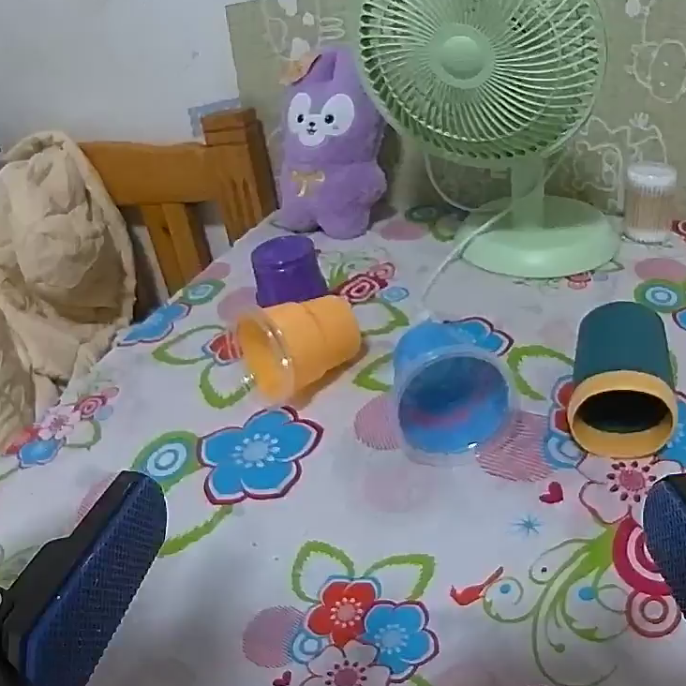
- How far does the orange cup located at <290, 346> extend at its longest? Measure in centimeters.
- About 9.2 cm.
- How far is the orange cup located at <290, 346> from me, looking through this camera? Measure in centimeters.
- About 38.7 cm.
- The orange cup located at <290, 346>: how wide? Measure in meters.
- About 0.060 m.
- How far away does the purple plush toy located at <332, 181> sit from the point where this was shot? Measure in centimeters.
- About 63.4 cm.
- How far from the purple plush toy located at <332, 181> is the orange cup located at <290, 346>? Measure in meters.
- About 0.300 m.
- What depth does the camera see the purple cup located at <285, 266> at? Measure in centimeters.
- About 46.0 cm.
